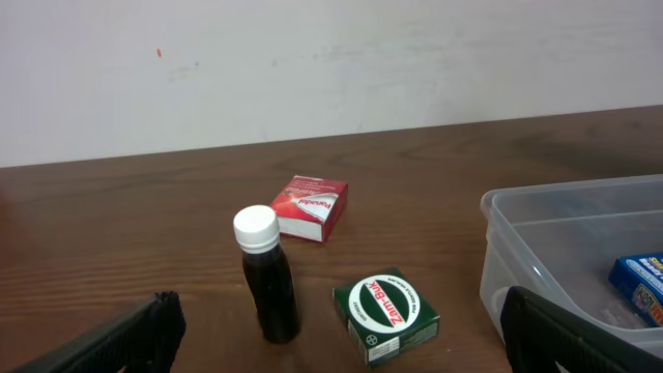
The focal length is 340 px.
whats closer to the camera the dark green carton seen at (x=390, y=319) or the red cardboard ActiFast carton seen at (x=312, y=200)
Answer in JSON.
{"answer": "dark green carton"}
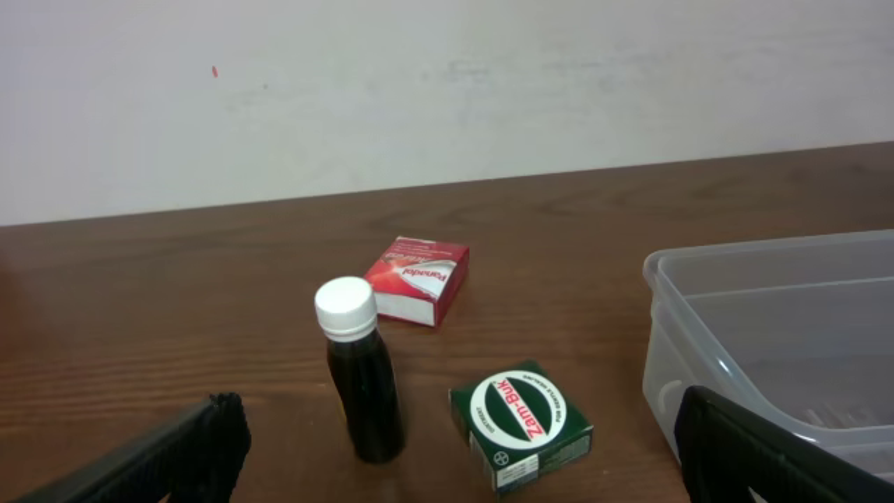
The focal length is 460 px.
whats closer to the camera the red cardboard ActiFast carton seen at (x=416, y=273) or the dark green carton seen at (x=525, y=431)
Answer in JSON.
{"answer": "dark green carton"}
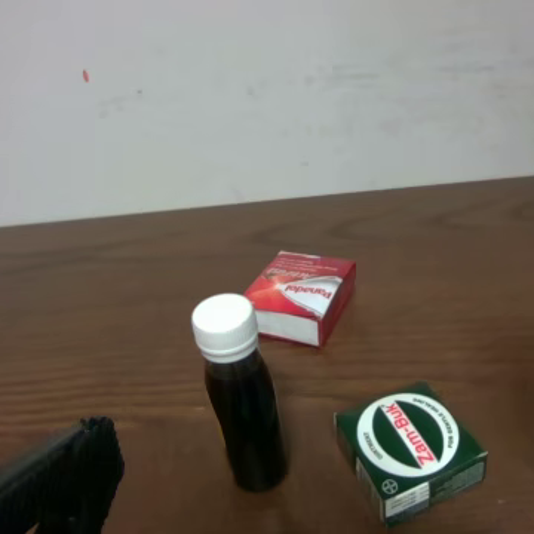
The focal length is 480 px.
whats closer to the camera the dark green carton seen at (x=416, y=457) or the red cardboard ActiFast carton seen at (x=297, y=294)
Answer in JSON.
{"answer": "dark green carton"}
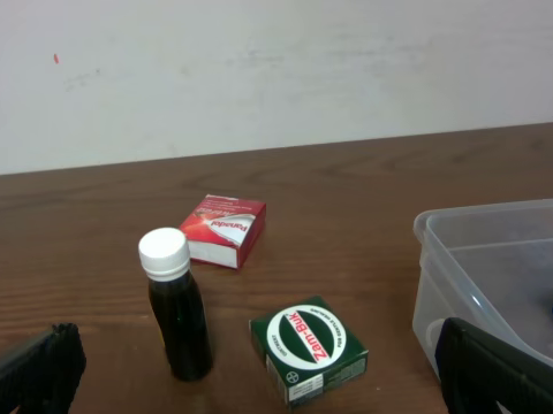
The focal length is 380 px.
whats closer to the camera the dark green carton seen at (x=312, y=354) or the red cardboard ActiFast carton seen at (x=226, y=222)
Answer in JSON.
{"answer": "dark green carton"}
